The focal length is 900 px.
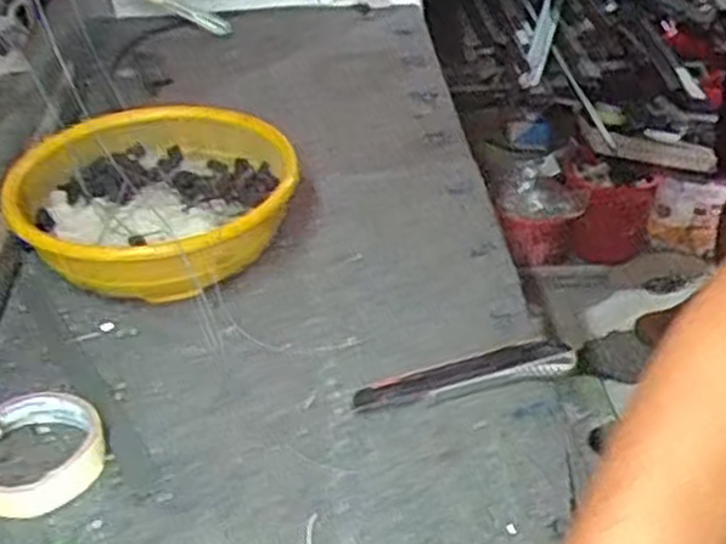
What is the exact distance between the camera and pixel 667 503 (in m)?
0.313

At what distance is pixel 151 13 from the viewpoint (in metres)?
1.022

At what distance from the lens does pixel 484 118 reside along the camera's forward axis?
224.5 centimetres

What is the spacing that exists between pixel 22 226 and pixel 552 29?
1.850 m

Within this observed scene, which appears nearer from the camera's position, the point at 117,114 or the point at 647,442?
the point at 647,442

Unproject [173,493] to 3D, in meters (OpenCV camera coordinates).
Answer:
(-0.117, 0.137, 0.562)

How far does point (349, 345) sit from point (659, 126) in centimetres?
177.4

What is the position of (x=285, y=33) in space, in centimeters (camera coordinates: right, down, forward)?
(-9.3, -28.7, 108.4)

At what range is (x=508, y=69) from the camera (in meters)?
2.245

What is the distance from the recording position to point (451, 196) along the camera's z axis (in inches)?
33.12

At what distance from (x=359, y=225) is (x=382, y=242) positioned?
1.25 inches

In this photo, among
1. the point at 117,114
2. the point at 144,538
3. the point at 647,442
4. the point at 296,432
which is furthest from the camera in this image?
the point at 117,114

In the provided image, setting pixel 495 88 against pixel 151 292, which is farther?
pixel 495 88

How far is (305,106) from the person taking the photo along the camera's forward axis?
0.965 metres

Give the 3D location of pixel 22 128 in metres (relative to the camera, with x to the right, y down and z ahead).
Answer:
(-0.272, -0.115, 0.733)

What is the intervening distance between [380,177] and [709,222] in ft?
5.571

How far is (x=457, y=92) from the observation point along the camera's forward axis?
2130mm

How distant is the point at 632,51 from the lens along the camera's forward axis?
2.298 m

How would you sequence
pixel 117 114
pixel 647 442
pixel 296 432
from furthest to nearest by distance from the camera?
1. pixel 117 114
2. pixel 296 432
3. pixel 647 442

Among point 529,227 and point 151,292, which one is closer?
point 151,292

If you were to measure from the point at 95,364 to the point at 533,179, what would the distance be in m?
1.670

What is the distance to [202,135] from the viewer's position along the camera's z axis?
779mm

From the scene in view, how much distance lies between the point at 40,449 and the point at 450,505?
269 mm
